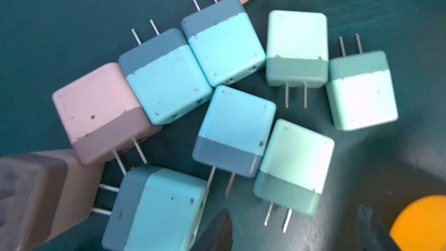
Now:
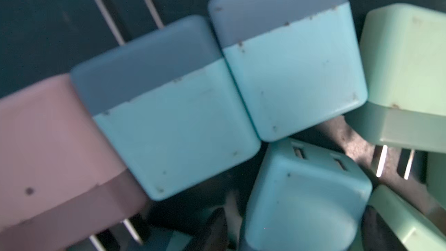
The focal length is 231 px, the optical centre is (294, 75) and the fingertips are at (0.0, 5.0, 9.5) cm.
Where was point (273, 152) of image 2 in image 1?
[217, 88]
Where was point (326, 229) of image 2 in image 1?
[246, 128]
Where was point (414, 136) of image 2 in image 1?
[294, 73]
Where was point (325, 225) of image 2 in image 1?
[245, 125]
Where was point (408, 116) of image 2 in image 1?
[287, 61]
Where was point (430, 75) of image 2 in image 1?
[294, 39]
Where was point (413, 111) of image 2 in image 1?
[289, 58]
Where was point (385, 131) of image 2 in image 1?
[276, 71]
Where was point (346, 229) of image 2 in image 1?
[259, 130]
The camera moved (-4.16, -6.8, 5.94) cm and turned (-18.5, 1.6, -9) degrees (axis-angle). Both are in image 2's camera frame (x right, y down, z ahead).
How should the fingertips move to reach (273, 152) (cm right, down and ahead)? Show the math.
In image 1: (217, 88)
Lens distortion: small
With the camera's turn undone = (217, 88) rotated by (18.5, -1.6, 9) degrees = (211, -2)
Parallax in y = -2 - 152 = -154 px
Pixels from centre = -2 - 75 = -77 px
Depth = (focal length × move down - pixels from centre × move ahead) / parallax = (231 × (-6.8) - (-77) × 5.94) / (-154) = (-1570.8 - (-457.38)) / (-154) = -1113.42 / (-154) = 7.2 cm
Right of the camera ≈ -0.7 cm
Down from the camera ≈ 2.2 cm
From the fingertips = (right, down, depth) - fingertips = (-0.7, 2.2, 7.2) - (0.0, 5.0, 9.5) = (-0.7, -2.8, -2.3) cm
Would closing now pinch that exact spot? no
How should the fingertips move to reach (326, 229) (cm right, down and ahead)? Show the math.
In image 1: (246, 128)
Lens distortion: small
With the camera's turn undone = (246, 128) rotated by (18.5, -1.6, 9) degrees = (238, 44)
Parallax in y = 44 - 229 = -185 px
Pixels from centre = 44 - 75 = -31 px
Depth = (focal length × move down - pixels from centre × move ahead) / parallax = (231 × (-6.8) - (-31) × 5.94) / (-185) = (-1570.8 - (-184.14)) / (-185) = -1386.66 / (-185) = 7.5 cm
Right of the camera ≈ 1.0 cm
Down from the camera ≈ 4.7 cm
From the fingertips = (right, down, depth) - fingertips = (1.0, 4.7, 7.5) - (0.0, 5.0, 9.5) = (1.0, -0.3, -2.0) cm
Would closing now pinch that exact spot? maybe
